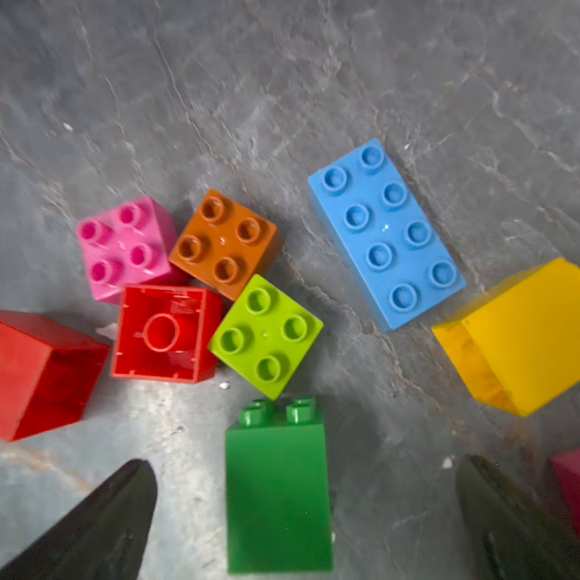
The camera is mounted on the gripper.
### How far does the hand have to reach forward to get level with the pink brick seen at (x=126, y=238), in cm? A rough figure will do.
roughly 6 centimeters

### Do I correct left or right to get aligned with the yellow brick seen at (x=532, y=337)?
right

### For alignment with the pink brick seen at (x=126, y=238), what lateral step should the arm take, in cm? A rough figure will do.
left by 7 centimeters

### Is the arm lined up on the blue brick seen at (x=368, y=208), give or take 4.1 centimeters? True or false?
false

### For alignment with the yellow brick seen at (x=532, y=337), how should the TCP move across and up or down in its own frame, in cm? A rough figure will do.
right by 7 centimeters, up by 3 centimeters

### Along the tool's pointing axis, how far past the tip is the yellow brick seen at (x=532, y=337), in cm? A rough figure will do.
roughly 2 centimeters

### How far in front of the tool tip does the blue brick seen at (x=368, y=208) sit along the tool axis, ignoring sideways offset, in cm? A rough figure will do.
roughly 6 centimeters

